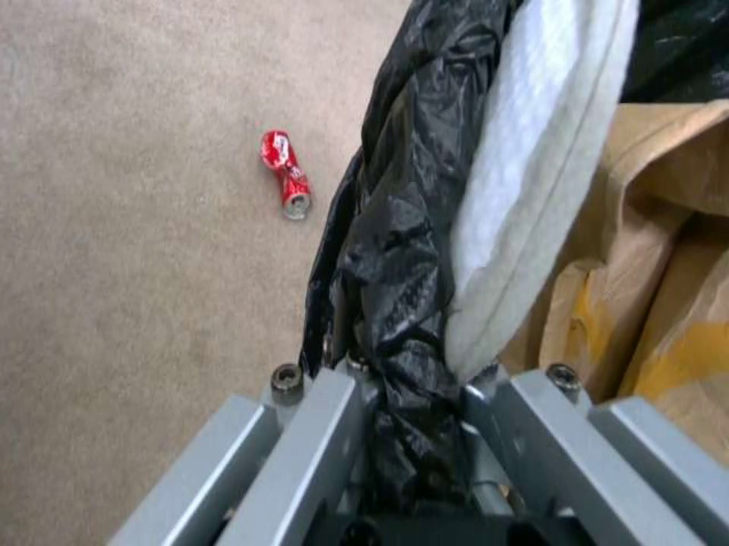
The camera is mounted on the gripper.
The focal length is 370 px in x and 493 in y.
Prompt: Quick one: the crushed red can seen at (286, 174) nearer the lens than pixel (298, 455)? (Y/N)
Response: N

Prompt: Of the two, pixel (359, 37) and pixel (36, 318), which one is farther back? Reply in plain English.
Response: Between pixel (36, 318) and pixel (359, 37), the one that lies farther from the camera is pixel (359, 37).

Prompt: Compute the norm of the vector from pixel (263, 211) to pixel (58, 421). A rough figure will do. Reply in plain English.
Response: Pixel (263, 211) and pixel (58, 421) are 36 cm apart.

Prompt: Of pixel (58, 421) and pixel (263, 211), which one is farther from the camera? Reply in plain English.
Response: Of pixel (263, 211) and pixel (58, 421), the one farther from the camera is pixel (263, 211).

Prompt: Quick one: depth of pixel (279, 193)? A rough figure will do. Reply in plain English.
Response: Along the camera's viewing axis, pixel (279, 193) is 70 cm out.

